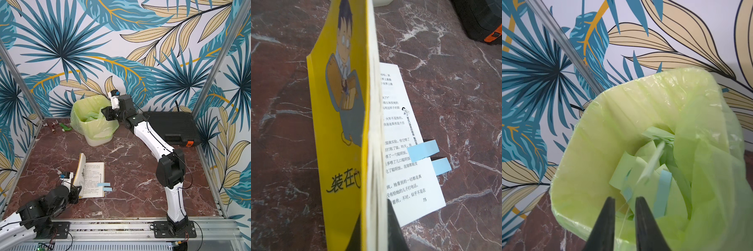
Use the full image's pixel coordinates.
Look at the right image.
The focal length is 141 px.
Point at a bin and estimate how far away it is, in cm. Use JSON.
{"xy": [579, 165], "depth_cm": 22.5}
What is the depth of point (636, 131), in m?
0.338
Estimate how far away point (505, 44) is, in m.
0.437
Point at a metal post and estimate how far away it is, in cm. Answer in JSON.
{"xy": [566, 45], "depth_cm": 53.2}
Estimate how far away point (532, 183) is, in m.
0.593
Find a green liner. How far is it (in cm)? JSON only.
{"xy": [716, 152], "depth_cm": 11.5}
